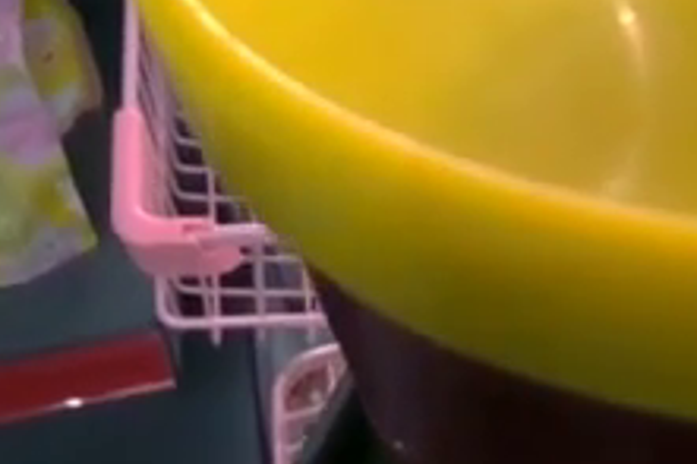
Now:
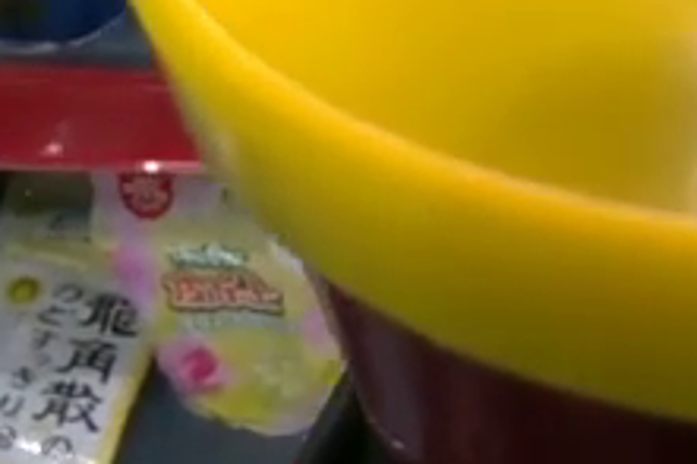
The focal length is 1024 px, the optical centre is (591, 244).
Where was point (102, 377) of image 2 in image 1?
out of view
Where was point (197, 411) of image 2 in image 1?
out of view
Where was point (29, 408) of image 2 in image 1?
out of view
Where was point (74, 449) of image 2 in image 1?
out of view
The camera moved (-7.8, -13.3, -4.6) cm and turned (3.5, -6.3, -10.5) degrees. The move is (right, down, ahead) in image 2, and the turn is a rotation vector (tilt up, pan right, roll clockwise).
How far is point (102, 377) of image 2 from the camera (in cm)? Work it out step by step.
Same point in image 1: out of view, so can't triangulate
Estimated depth ≈ 73.3 cm
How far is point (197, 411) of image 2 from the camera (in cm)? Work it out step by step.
Same point in image 1: out of view, so can't triangulate
Estimated depth ≈ 74.6 cm
